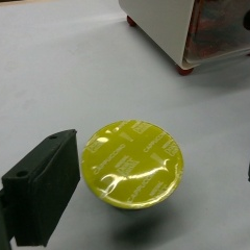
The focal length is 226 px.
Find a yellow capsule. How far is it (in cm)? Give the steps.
Location: (132, 162)
Edge pixels: (81, 164), (183, 164)
Size in the image = 183 − 81 = 102 px
Physical size ≈ 4.8 cm
Distance from the camera = focal length × physical size ÷ size in the image = 226 × 4.8 ÷ 102 = 10.6 cm
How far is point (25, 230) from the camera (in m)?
0.066
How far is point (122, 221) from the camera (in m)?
0.127
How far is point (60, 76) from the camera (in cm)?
21.6
